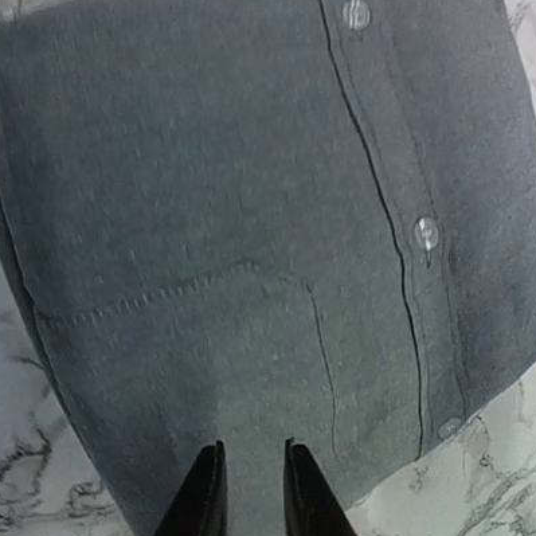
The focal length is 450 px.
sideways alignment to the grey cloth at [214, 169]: Left by 1.3 centimetres
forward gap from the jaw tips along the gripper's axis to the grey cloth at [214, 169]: 7.0 centimetres
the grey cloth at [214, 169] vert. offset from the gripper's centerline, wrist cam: Up by 4.6 centimetres
